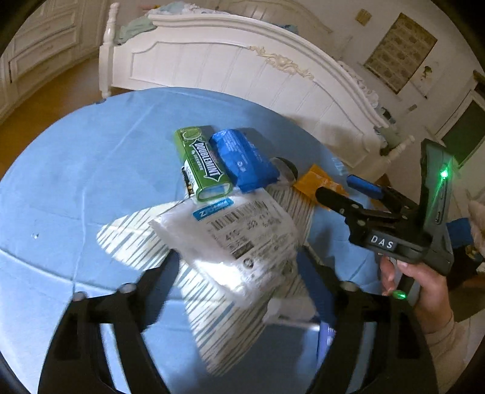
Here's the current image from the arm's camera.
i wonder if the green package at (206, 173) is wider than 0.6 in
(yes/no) Yes.
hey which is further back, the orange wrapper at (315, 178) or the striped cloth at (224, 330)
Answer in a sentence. Of the orange wrapper at (315, 178) and the striped cloth at (224, 330), the one sitting further away is the orange wrapper.
